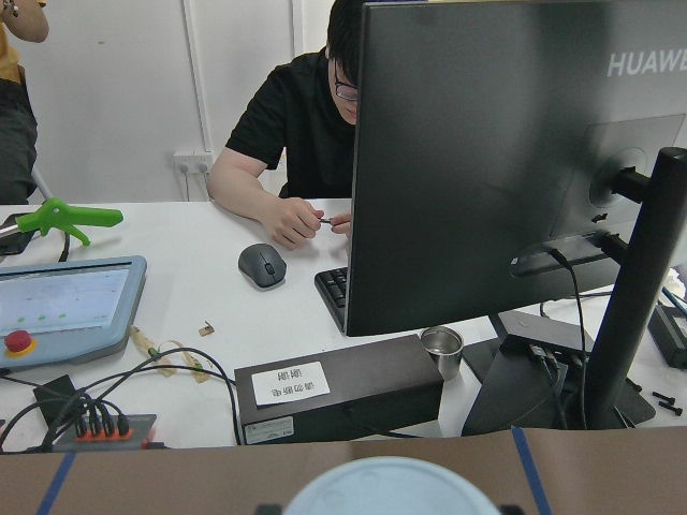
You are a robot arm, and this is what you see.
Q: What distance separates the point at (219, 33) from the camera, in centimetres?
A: 200.1 centimetres.
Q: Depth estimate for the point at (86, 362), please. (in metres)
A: 0.665 metres.
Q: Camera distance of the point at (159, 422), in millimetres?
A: 587 millimetres.
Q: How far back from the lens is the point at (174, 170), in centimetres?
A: 230.6 centimetres.
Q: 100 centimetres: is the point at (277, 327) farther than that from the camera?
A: No.
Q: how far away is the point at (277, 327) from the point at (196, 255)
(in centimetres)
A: 25.1 centimetres.
